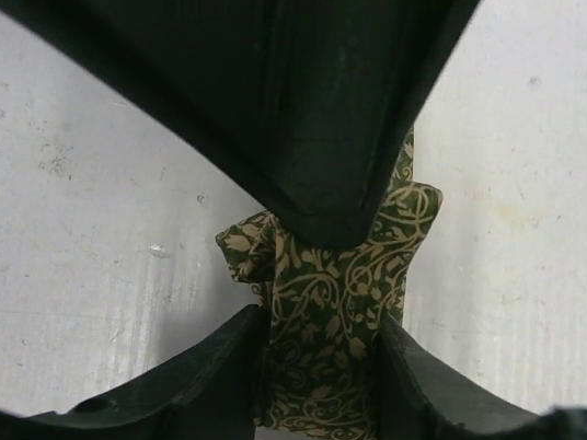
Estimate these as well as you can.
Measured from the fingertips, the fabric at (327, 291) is 4.1 cm away.
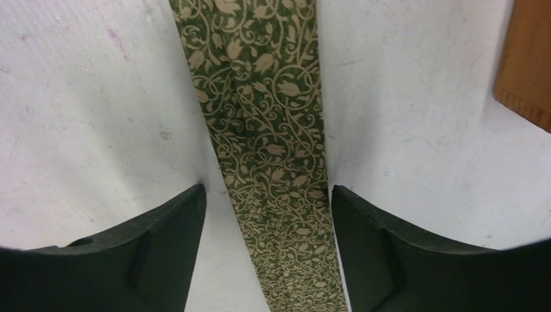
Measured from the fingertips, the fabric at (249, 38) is 7.9 cm away.
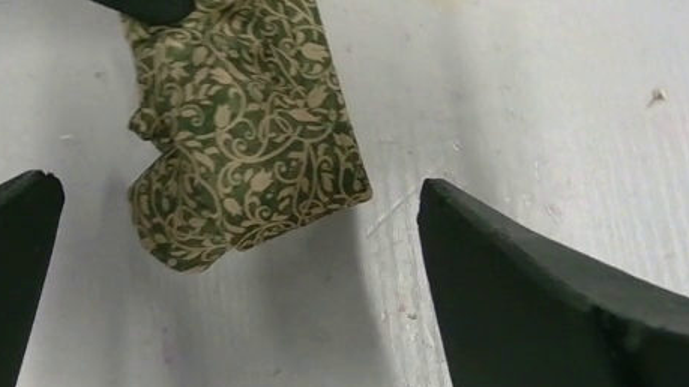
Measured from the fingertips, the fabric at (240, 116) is 2.1 cm away.
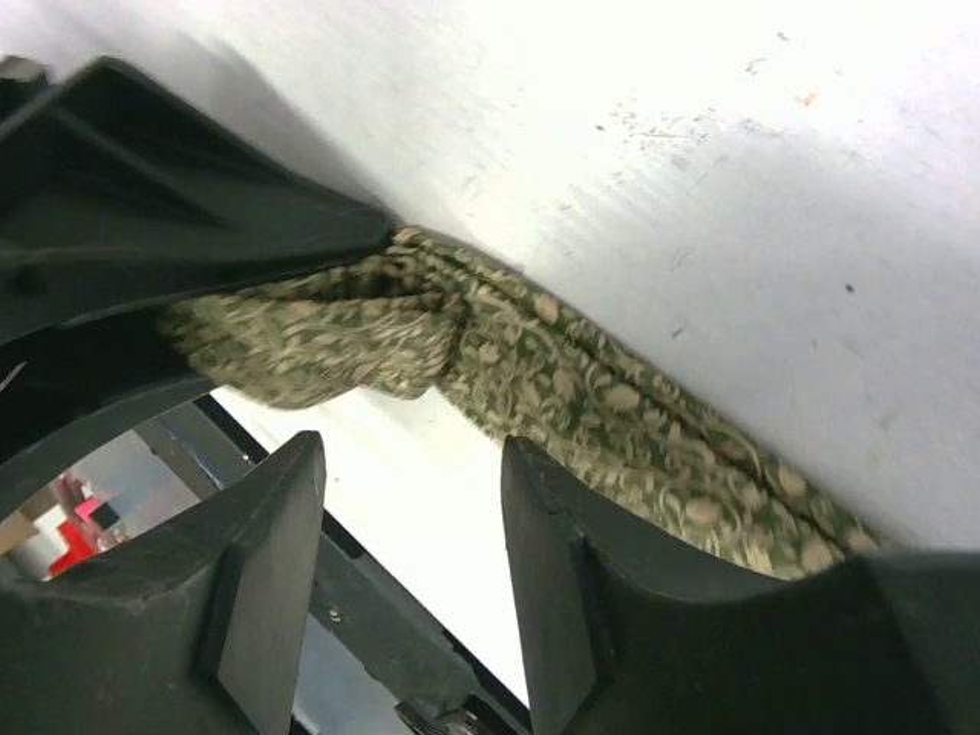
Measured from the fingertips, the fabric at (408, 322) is 3.1 cm away.
